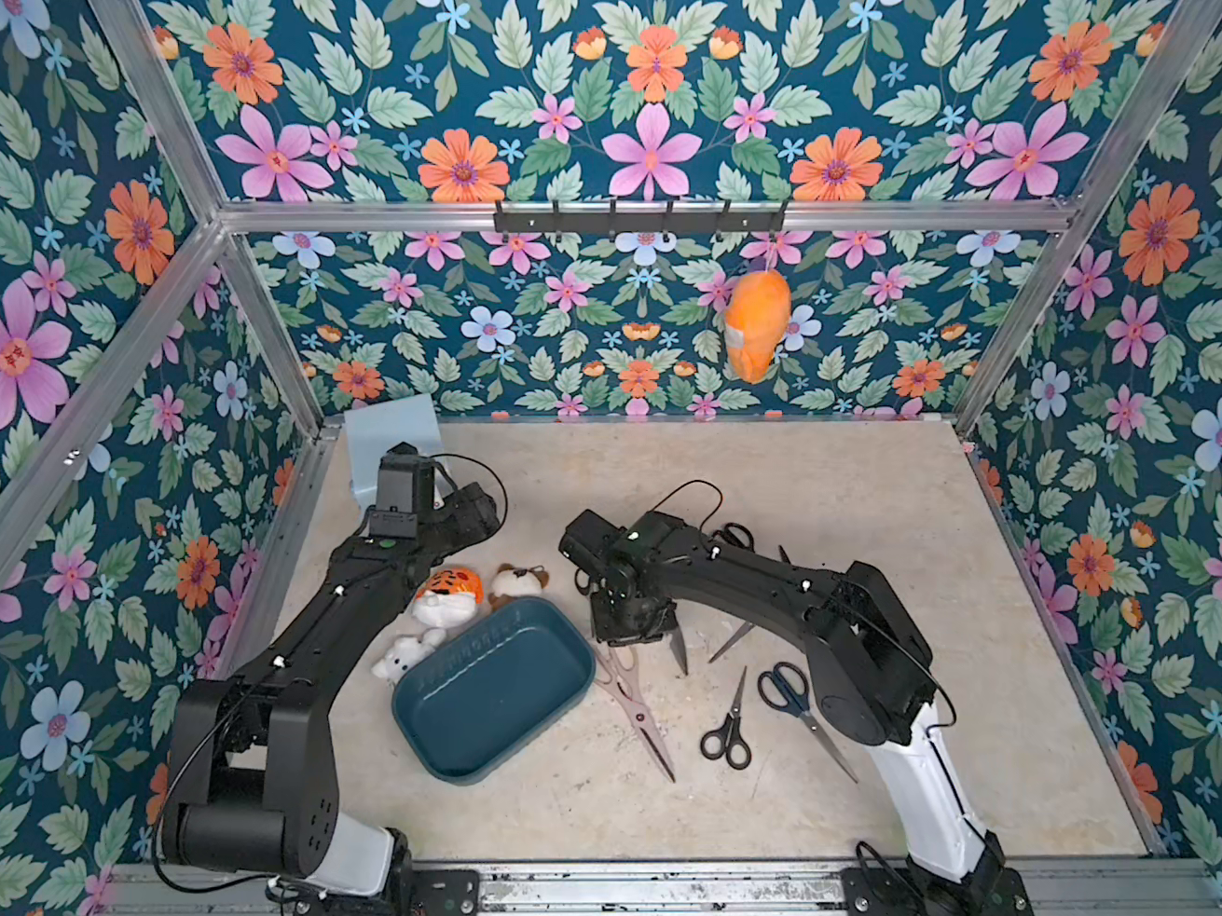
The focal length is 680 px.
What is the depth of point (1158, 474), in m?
0.847
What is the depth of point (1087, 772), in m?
0.849
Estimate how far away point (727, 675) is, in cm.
93.7
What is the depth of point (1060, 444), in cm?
102.0
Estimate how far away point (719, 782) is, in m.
0.841
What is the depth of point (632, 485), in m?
1.136
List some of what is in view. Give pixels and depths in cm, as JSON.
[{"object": "teal storage box", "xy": [475, 700], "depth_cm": 90.8}, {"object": "brown white plush toy", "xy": [510, 582], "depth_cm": 98.5}, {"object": "small black scissors bottom", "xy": [730, 740], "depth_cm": 86.6}]
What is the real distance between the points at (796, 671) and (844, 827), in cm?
19.4
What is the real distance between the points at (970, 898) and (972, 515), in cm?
63.9
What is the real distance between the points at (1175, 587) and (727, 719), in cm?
56.4
